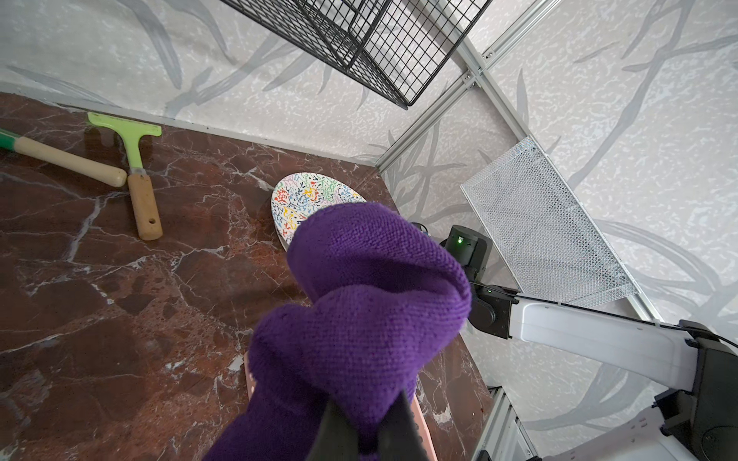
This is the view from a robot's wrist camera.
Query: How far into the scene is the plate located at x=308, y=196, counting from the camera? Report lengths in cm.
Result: 52.4 cm
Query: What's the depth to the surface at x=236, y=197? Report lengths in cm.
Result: 44.1 cm
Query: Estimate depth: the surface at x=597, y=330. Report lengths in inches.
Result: 12.5 in
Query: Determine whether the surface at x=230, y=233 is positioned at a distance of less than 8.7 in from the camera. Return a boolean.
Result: False
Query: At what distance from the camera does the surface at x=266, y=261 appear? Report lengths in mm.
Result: 423 mm
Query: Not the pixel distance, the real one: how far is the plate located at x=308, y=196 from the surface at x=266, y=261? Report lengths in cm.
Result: 15.8 cm
